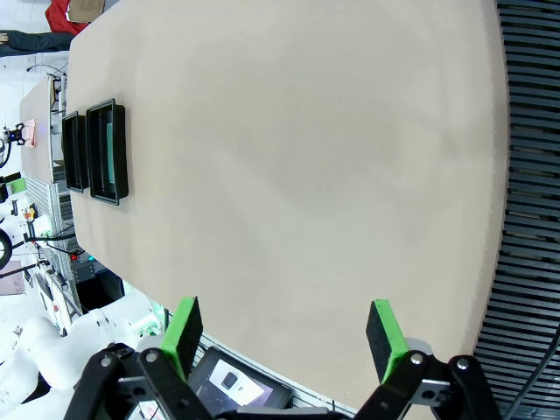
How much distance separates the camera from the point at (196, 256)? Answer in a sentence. The distance from the camera to the point at (196, 256) is 44.6 centimeters.
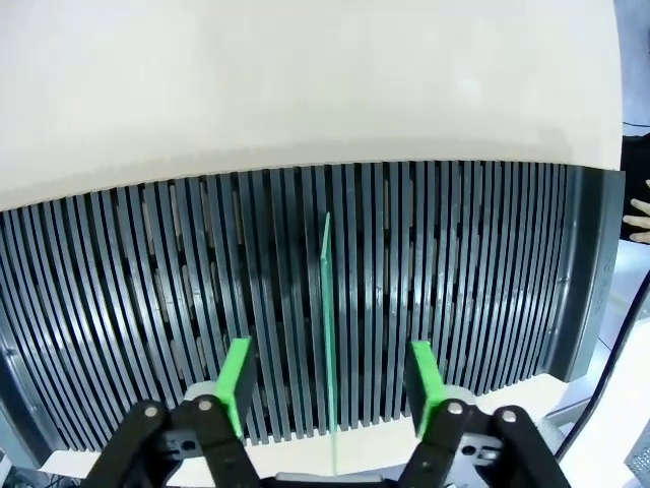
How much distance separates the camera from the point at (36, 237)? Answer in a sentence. The distance from the camera to the point at (36, 237) is 15.9 centimeters.
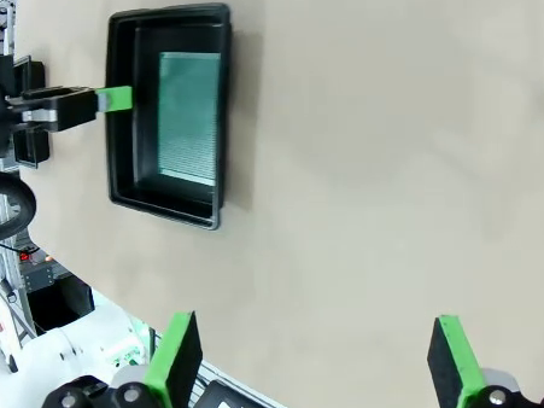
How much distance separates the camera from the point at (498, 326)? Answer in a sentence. The distance from the camera to the point at (498, 326) is 25.9 centimeters.
